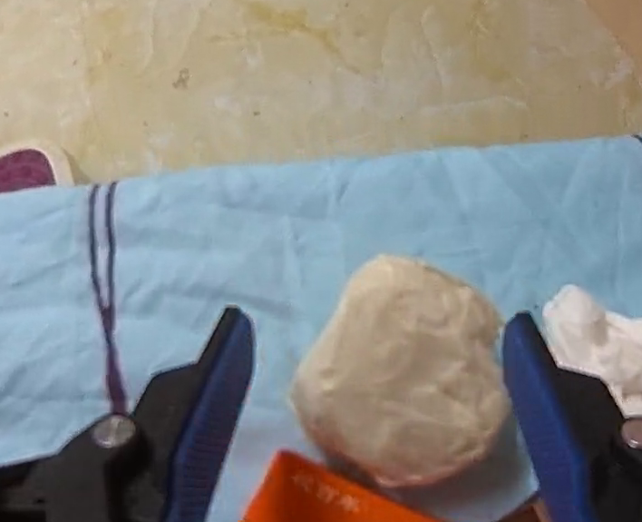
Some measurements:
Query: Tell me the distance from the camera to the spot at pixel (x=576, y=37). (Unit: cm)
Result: 112.8
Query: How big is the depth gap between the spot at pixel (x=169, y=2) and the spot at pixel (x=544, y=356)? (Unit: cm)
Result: 112.6
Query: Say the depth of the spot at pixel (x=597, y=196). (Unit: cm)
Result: 17.6
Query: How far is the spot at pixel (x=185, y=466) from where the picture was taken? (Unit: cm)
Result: 8.0
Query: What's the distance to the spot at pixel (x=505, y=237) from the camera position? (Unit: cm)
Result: 17.4
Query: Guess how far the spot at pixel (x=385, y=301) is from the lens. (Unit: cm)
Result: 13.1
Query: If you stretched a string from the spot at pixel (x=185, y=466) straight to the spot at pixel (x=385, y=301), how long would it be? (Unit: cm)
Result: 6.6
